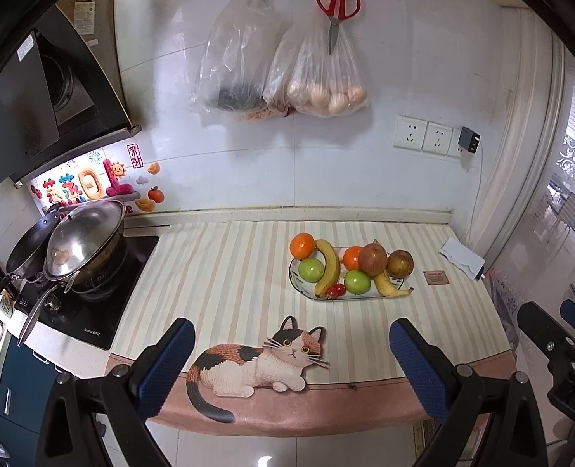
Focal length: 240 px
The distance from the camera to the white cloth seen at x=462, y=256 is 56cm.
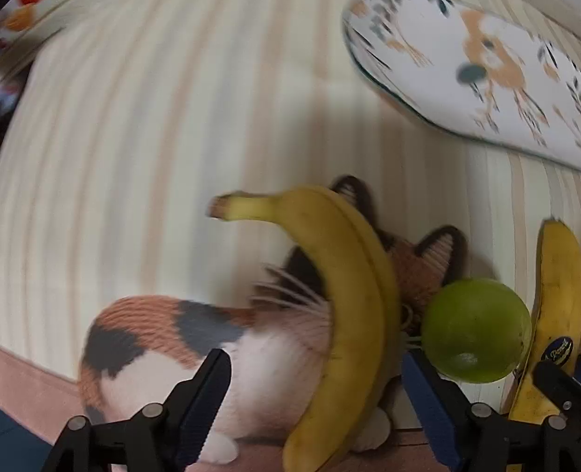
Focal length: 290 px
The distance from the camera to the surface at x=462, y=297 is 11cm.
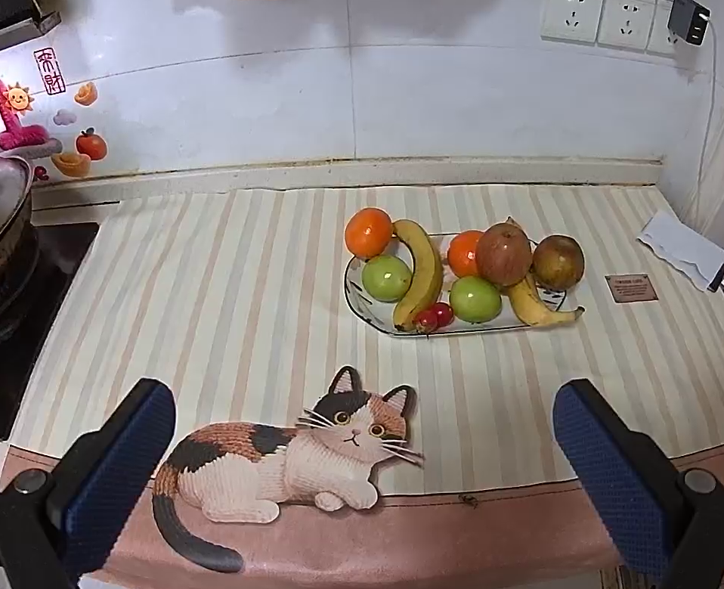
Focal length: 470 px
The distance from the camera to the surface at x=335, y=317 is 56cm.
